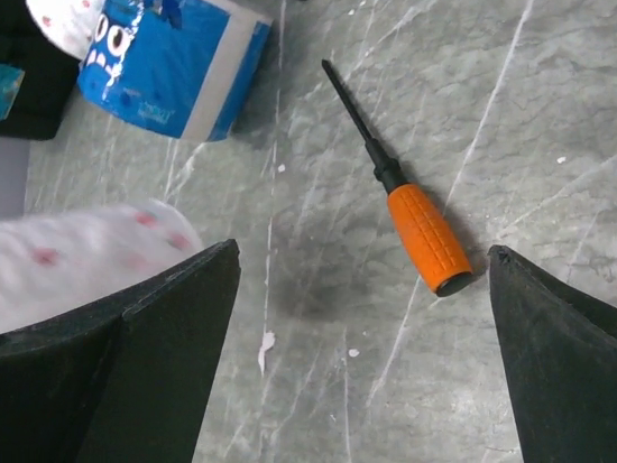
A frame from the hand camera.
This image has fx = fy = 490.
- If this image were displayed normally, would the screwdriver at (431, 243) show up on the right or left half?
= right
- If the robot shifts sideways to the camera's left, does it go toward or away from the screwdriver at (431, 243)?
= away from
